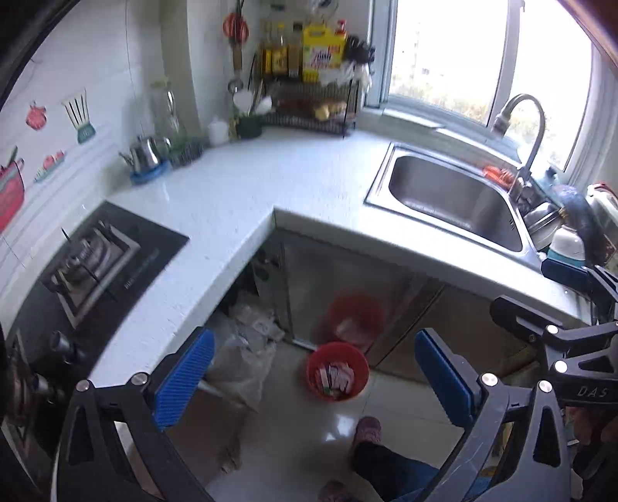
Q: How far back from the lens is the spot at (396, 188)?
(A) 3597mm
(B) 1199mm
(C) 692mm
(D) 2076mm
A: C
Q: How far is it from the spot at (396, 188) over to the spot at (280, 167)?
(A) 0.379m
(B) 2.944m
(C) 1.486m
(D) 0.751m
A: A
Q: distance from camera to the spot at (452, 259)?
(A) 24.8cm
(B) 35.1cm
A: B
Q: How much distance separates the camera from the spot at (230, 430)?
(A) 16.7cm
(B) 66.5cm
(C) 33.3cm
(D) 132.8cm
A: B
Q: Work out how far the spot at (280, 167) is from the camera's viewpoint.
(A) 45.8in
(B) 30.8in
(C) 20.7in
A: C
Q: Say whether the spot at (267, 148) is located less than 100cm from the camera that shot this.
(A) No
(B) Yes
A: B
